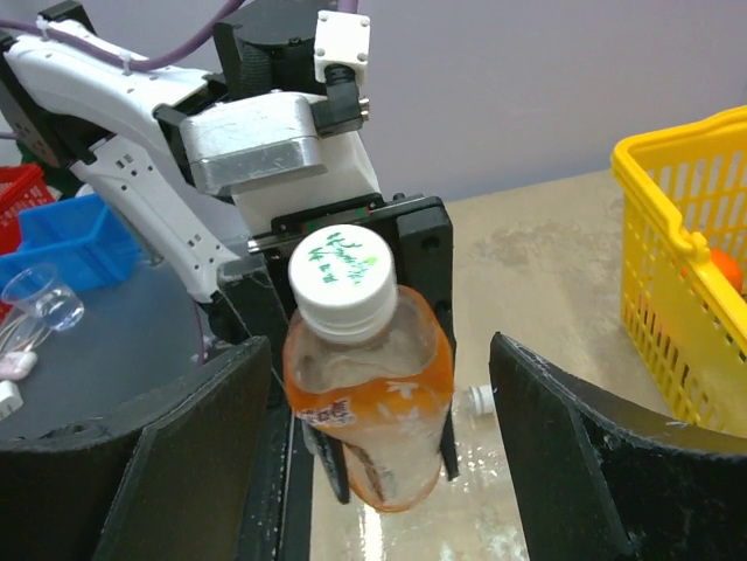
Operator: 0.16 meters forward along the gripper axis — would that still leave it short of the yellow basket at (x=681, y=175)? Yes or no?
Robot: Yes.
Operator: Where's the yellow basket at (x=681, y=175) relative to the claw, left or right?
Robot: right
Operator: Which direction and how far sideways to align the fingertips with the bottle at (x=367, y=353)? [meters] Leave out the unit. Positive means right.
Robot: -0.004
